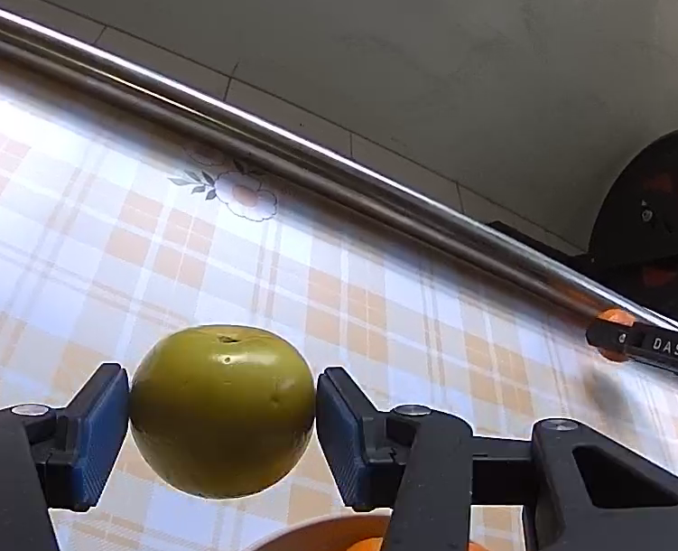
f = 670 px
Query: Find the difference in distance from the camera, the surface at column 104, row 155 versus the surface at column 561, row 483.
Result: About 0.26 m.
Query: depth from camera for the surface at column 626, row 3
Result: About 1.28 m.
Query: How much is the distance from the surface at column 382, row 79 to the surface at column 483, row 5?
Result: About 0.28 m.
